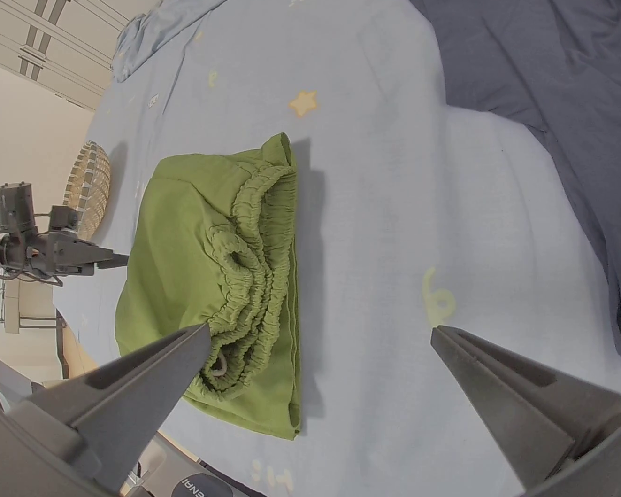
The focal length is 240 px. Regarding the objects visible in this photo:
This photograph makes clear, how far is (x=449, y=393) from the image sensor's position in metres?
0.14

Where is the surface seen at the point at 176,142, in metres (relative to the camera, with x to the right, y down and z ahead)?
(-0.223, -0.168, 0.344)

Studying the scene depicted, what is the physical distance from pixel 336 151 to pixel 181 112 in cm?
33.1

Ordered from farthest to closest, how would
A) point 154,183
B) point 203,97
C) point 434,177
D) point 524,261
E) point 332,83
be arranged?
point 203,97
point 154,183
point 332,83
point 434,177
point 524,261

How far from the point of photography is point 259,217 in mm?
199

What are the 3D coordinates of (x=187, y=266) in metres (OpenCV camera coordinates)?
(-0.114, 0.019, 0.212)

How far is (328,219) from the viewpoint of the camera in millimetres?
204

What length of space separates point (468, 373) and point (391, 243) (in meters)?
0.12

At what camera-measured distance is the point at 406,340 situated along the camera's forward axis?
16.5cm

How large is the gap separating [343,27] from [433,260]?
0.29 meters

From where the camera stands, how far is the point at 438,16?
16.1 centimetres

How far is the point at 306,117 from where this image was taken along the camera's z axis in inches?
8.93

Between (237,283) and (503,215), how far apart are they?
0.653 feet

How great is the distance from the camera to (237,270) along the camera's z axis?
17.8 cm

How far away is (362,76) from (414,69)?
0.173ft

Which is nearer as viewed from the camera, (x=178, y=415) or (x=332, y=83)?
(x=332, y=83)

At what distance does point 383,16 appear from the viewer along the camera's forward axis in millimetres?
195

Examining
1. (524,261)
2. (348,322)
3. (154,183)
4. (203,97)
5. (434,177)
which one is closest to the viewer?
(524,261)

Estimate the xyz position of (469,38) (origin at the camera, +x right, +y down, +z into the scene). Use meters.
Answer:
(0.148, -0.188, 0.145)

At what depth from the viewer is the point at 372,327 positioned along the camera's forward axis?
0.18m

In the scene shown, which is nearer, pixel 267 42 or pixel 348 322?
pixel 348 322

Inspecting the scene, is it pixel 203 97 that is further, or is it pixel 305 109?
pixel 203 97

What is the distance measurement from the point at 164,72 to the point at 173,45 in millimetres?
127
